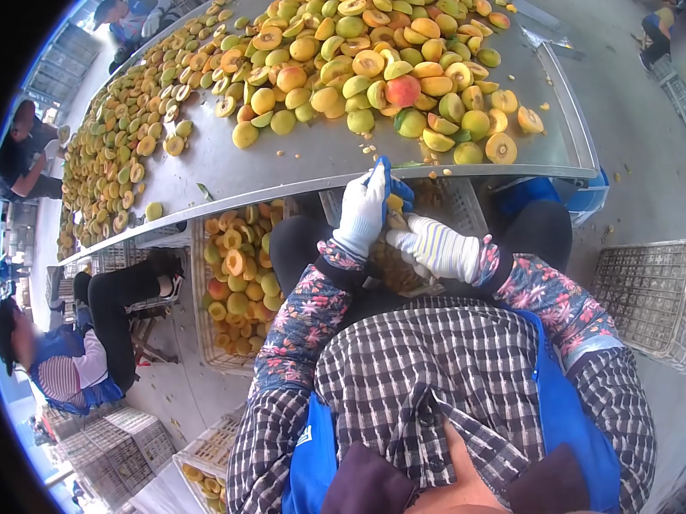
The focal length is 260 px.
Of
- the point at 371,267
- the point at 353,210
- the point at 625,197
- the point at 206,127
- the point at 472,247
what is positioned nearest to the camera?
the point at 472,247

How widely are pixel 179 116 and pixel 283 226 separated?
594 mm

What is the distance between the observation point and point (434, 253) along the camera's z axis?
303 millimetres

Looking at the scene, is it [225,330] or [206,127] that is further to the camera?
[225,330]

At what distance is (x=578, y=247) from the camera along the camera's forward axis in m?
0.739

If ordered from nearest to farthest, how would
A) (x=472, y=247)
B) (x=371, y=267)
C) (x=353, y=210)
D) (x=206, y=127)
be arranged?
(x=472, y=247) → (x=353, y=210) → (x=371, y=267) → (x=206, y=127)

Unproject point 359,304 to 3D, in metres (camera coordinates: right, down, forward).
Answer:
(0.026, 0.075, 0.411)

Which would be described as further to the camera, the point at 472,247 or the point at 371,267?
the point at 371,267

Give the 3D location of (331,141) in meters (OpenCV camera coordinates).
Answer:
(-0.030, -0.239, 0.512)

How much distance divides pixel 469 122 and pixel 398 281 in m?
0.528

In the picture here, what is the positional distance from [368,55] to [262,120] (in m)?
0.269

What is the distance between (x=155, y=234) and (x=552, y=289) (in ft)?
3.947

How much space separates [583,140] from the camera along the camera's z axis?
1.185 ft

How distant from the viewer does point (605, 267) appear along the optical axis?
639 millimetres

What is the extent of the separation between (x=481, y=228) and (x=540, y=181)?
233mm

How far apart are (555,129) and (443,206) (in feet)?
1.543

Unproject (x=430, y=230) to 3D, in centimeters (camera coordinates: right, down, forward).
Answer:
(10.7, -3.3, 31.3)

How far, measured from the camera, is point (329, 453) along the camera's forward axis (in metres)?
0.166

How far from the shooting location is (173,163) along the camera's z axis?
60.5cm

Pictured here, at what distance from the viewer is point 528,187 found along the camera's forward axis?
1.942 ft

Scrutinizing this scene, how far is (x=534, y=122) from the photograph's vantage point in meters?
0.394

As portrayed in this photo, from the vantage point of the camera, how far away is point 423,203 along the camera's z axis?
0.831 meters
